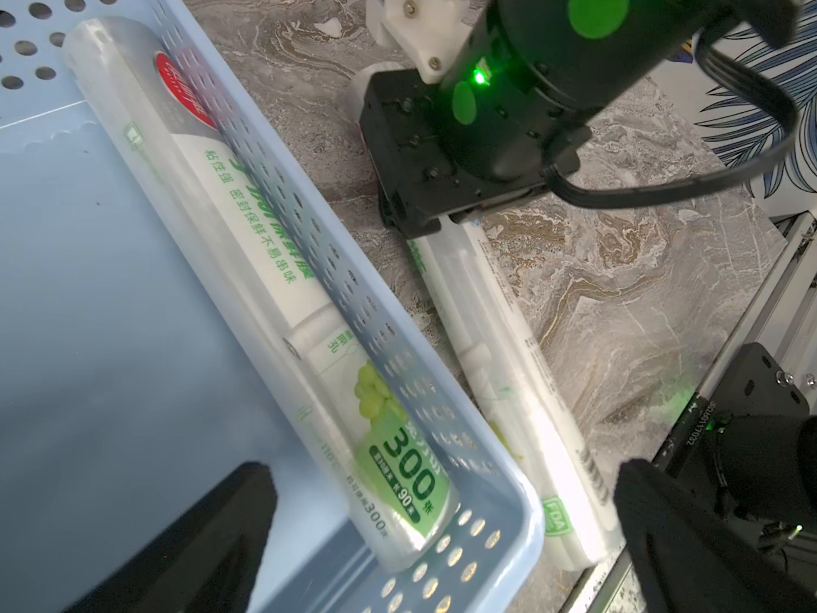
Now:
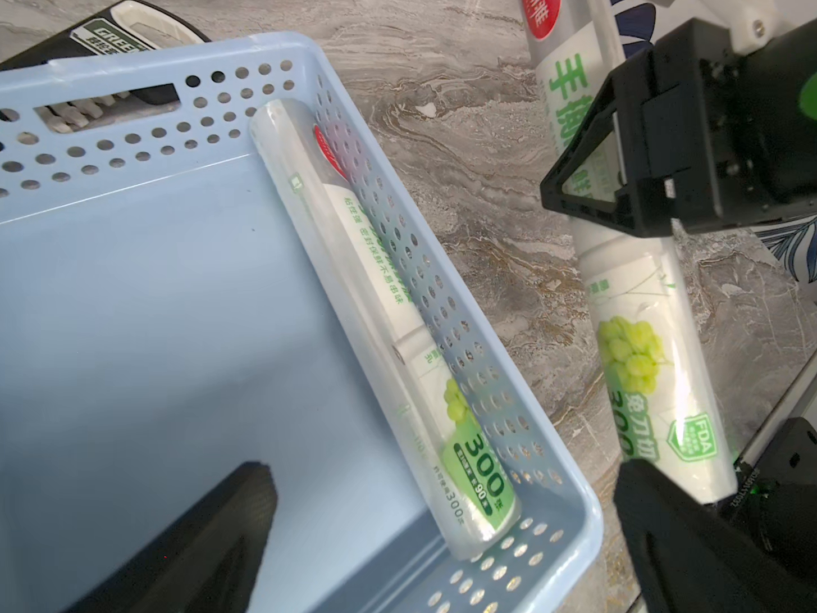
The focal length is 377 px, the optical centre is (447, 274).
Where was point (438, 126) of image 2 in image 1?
[345, 48]
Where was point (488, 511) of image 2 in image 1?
[415, 518]
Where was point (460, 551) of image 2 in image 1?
[388, 563]
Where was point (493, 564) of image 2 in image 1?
[426, 574]
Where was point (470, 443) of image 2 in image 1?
[391, 441]
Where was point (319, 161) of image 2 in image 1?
[165, 103]
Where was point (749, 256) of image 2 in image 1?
[706, 176]
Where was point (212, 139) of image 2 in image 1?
[10, 82]
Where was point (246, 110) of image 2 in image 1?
[49, 37]
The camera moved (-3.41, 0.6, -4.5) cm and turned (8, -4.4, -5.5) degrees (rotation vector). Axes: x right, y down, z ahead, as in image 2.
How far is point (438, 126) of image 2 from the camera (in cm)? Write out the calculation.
In image 1: (345, 48)
Lens distortion: small, but non-square pixels can throw off triangulation
Estimated depth ≈ 36.7 cm
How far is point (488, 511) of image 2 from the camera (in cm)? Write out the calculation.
In image 1: (415, 518)
Lens distortion: small, but non-square pixels can throw off triangulation
Estimated depth ≈ 20.6 cm
